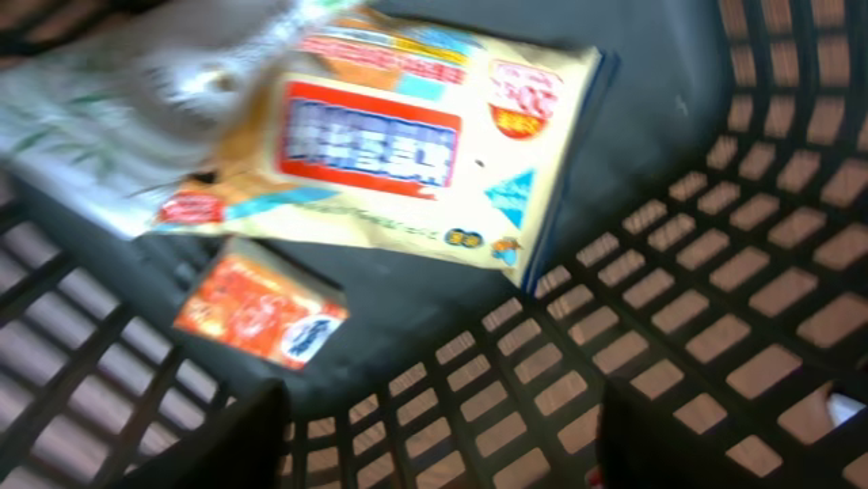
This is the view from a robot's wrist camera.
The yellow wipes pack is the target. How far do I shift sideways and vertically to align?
left by 0.019 m; up by 0.022 m

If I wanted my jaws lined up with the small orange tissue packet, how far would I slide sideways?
left by 0.088 m

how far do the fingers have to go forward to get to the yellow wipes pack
0.134 m

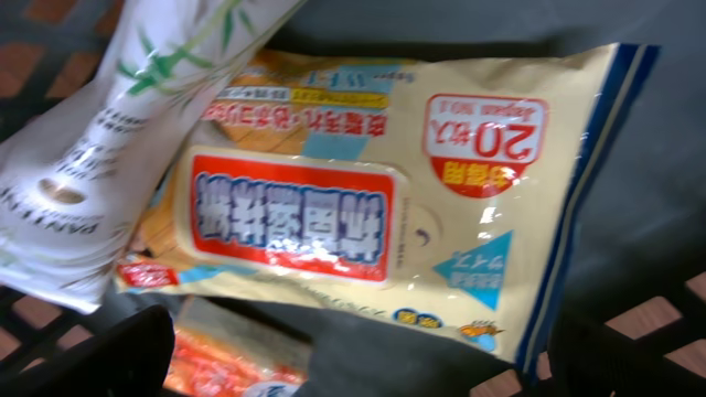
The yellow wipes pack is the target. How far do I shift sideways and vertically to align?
right by 0.011 m; up by 0.013 m

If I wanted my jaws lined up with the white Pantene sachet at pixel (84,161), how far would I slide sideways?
left by 0.077 m

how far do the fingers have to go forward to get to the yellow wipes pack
0.041 m

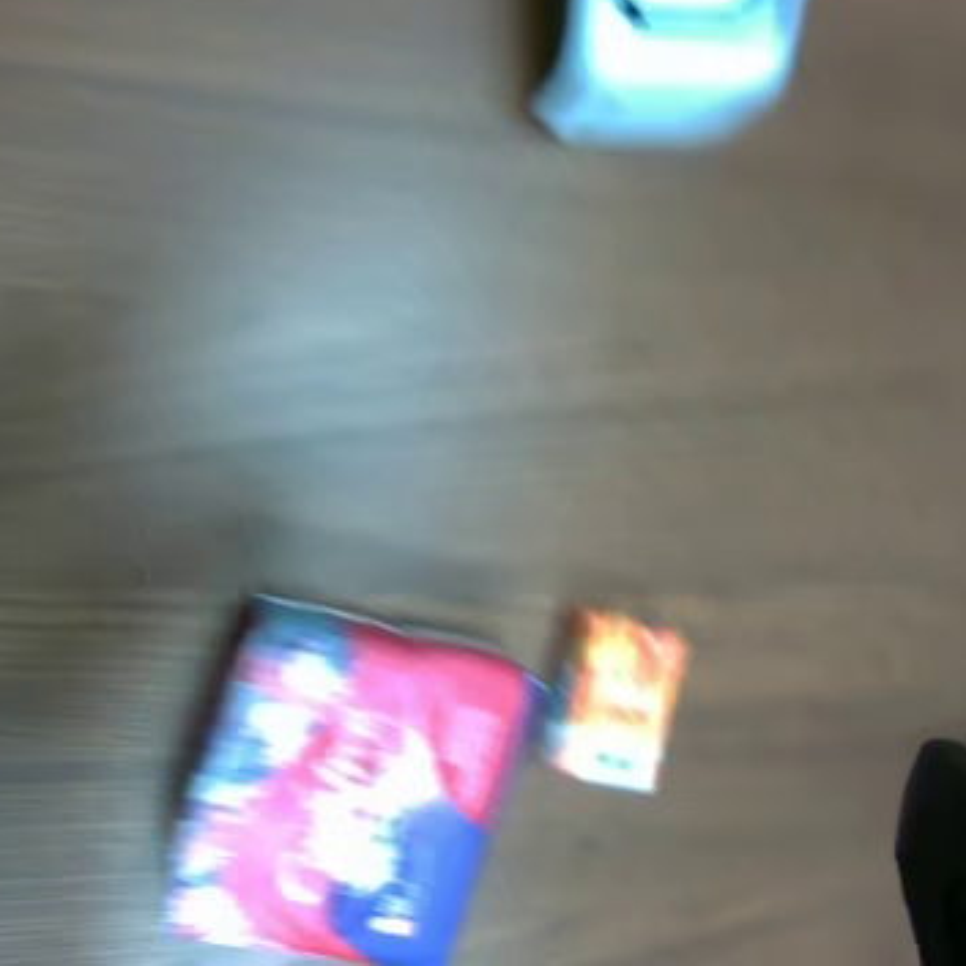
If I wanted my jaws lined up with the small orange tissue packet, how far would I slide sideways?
right by 0.091 m

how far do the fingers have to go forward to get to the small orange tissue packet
0.250 m

